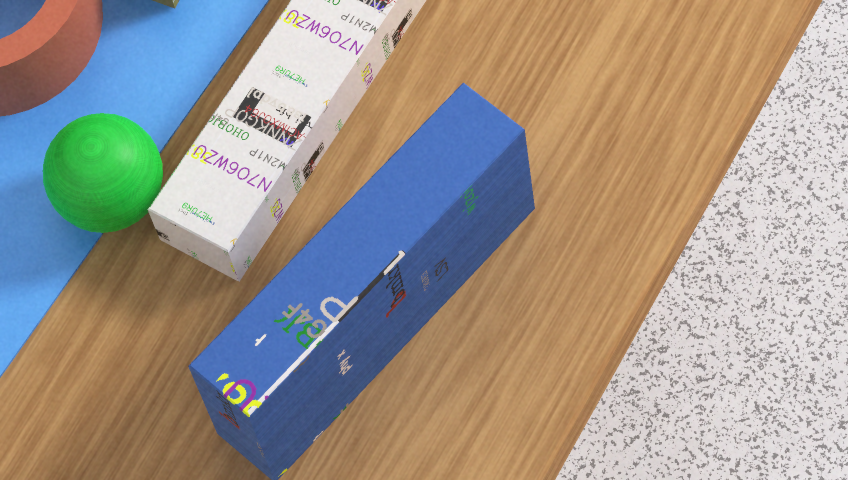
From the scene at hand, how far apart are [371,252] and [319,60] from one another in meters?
0.137

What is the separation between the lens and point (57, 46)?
4.688ft

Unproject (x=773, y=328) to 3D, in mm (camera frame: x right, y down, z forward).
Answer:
(239, 60, 2031)

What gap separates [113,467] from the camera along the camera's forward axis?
137.9 centimetres

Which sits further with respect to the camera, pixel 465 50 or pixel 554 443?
pixel 465 50

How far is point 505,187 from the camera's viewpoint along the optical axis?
136.4 cm

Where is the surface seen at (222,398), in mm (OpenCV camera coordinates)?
(-88, 69, 1303)

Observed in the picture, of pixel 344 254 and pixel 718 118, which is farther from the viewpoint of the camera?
pixel 718 118

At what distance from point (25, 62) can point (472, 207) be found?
236 mm

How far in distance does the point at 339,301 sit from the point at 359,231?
0.035 metres

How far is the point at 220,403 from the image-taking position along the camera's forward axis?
4.316 ft

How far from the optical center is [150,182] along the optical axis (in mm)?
1395

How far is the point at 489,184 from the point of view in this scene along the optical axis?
1345 millimetres

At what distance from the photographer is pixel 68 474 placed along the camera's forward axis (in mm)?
1380

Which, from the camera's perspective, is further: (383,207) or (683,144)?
(683,144)

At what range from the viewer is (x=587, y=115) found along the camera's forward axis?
4.700 feet

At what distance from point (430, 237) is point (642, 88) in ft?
0.542
